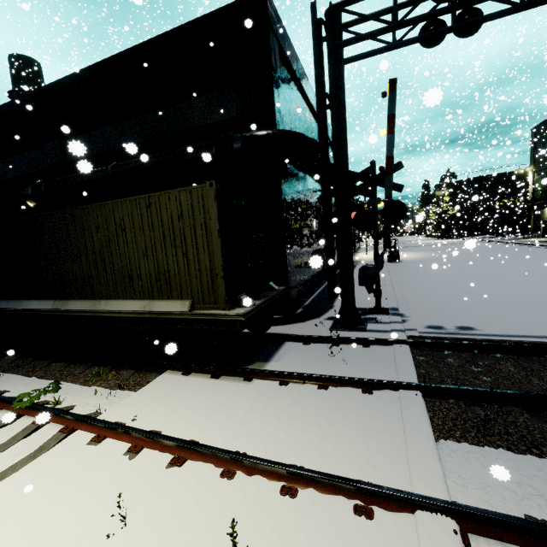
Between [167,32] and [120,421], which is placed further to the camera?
[167,32]

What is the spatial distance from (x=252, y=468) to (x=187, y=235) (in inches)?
173

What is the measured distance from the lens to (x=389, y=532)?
2.61 m

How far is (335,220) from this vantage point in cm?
700

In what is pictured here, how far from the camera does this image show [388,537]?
2562mm

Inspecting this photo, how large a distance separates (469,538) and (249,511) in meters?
2.12

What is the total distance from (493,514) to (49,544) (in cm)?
433

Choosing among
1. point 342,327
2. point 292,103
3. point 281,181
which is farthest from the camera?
point 292,103

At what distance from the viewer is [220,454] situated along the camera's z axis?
3545mm

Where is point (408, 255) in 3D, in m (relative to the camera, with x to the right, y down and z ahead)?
(15.46, -2.00, 31.20)

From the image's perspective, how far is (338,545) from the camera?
2529 millimetres

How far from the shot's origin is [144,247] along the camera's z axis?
20.7 ft

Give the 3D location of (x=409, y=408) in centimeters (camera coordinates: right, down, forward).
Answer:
(215, 212, 432)

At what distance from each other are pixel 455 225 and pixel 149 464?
2648 inches

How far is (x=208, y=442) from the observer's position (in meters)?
4.00

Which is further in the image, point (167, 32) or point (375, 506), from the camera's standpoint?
point (167, 32)

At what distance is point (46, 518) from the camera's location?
9.95ft

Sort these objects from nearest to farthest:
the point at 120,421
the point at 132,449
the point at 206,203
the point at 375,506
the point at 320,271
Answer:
1. the point at 375,506
2. the point at 132,449
3. the point at 120,421
4. the point at 206,203
5. the point at 320,271

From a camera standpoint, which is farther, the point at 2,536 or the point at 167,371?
the point at 167,371

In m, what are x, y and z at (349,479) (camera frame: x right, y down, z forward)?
(0.84, 2.27, 3.02)

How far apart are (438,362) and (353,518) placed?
13.9 feet

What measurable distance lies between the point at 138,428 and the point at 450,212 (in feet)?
218

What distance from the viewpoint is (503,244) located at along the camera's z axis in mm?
36219
